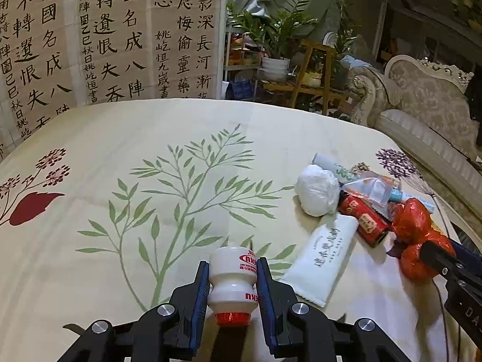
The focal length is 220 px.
If the small white bottle near (232,298) were moved slightly rightward in the frame, would it get farther from the red can near (372,228) in the image?
no
Spin the picture half a turn in its own plane. Which side of the small white bottle near (232,298) is the red can near (372,228) on then, left or right?
left
